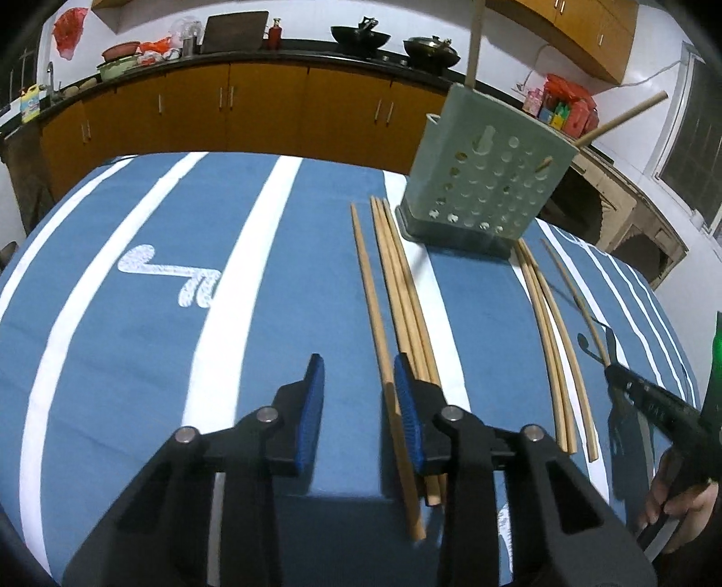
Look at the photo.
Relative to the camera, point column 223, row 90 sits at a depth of 93 centimetres.
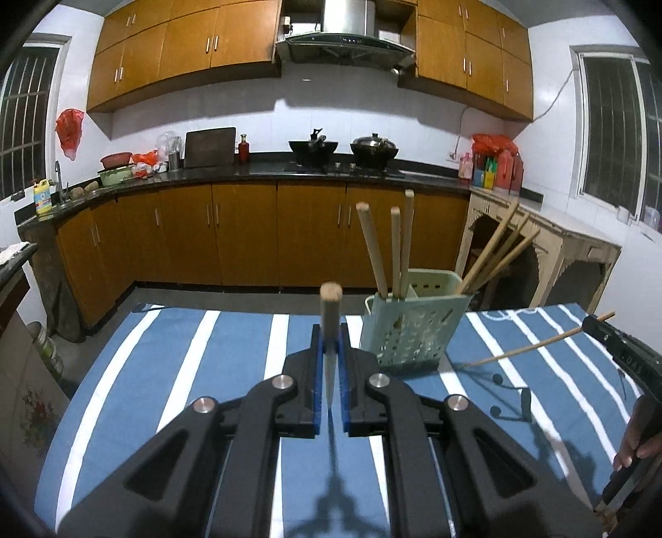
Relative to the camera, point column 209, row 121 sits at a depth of 155 centimetres.
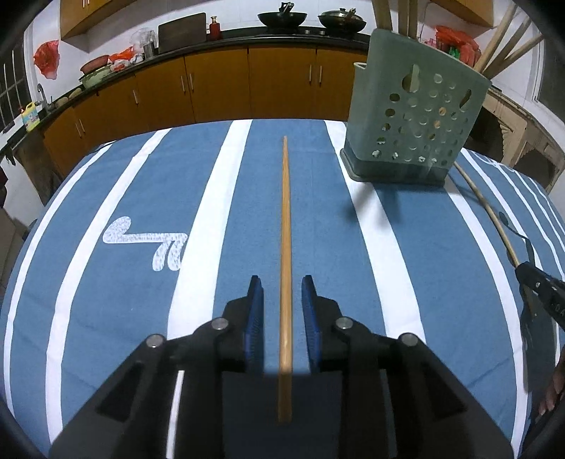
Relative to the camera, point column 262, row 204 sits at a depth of 18 centimetres.
